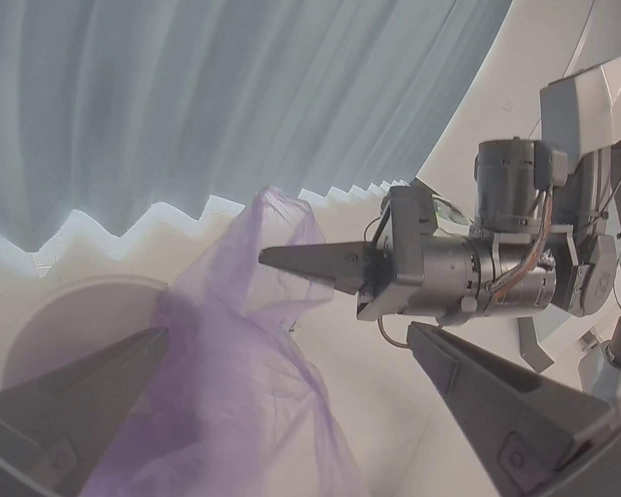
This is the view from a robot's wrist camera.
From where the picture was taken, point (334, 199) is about 116 centimetres away.
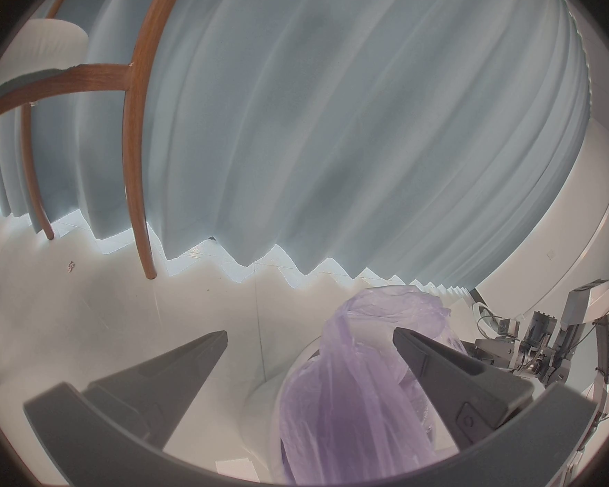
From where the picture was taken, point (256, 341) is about 36 centimetres away.
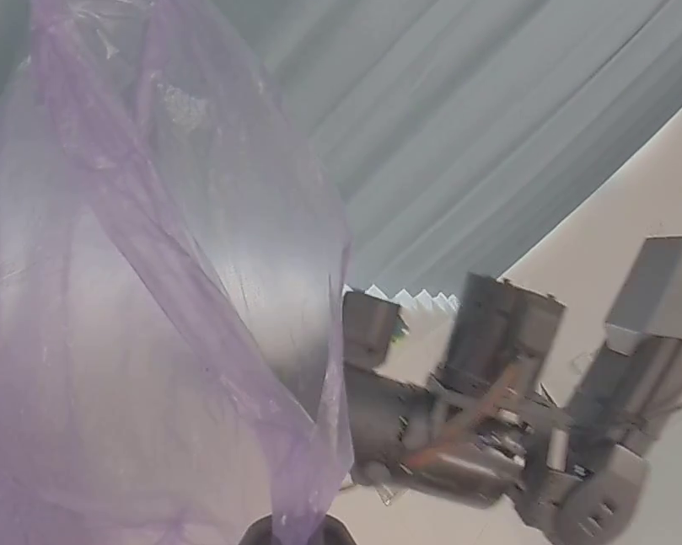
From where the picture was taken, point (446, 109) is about 79 centimetres away.
